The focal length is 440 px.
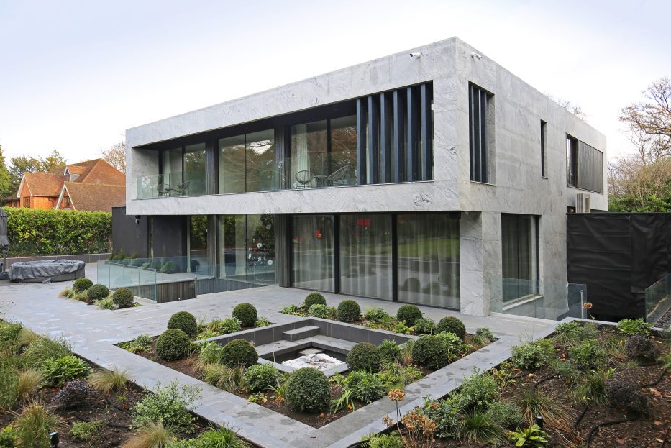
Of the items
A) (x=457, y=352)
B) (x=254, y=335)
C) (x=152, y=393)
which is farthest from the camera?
(x=254, y=335)

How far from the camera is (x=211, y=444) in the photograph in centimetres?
437

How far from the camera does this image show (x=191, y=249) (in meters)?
20.9

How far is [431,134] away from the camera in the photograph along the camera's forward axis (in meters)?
11.8

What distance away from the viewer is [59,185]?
4656 cm

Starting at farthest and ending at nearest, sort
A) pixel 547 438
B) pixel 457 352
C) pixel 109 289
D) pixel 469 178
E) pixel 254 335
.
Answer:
pixel 109 289 → pixel 469 178 → pixel 254 335 → pixel 457 352 → pixel 547 438

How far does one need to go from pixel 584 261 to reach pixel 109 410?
13.1m

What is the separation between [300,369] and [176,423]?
5.61ft

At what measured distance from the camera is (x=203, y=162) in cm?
1959

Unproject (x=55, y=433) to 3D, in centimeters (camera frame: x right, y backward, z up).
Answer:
(-290, -453, -217)

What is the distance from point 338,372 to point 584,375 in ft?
11.8

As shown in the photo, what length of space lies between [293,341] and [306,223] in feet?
22.4

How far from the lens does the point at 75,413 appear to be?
18.2ft

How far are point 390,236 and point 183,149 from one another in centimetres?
1203

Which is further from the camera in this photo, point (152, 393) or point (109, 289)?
point (109, 289)

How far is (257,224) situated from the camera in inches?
702

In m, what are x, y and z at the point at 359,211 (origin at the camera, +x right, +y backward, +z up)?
(0.68, -12.59, 0.35)

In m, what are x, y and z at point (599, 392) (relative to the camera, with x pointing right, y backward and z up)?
(3.23, -5.36, -2.06)

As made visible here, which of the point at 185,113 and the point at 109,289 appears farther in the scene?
the point at 185,113

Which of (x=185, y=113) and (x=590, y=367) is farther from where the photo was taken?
(x=185, y=113)

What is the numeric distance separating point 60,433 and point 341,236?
1083cm

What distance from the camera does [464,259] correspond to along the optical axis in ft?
38.2

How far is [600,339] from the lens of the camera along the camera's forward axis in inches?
308
